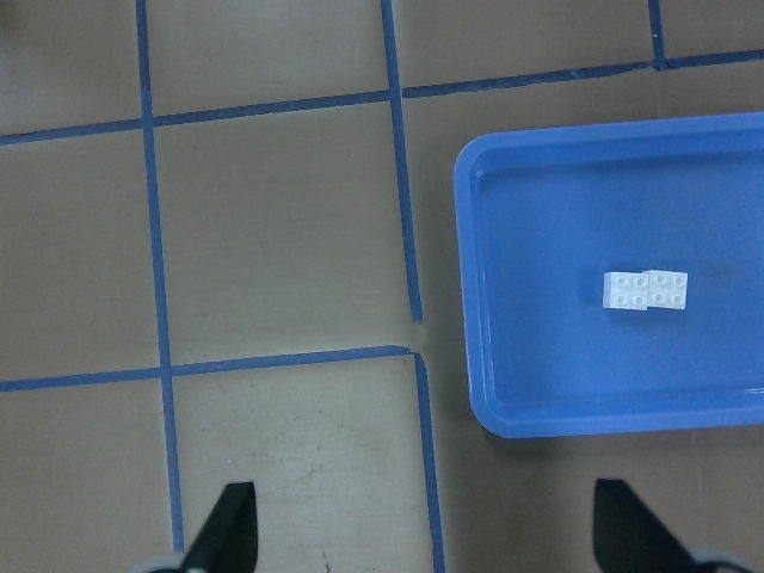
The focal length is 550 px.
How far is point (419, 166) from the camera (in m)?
0.518
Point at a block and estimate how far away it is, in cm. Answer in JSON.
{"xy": [624, 291], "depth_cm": 48.5}
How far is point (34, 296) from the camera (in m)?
0.533
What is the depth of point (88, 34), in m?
0.540
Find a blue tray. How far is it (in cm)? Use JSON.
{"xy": [566, 205], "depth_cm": 50.9}
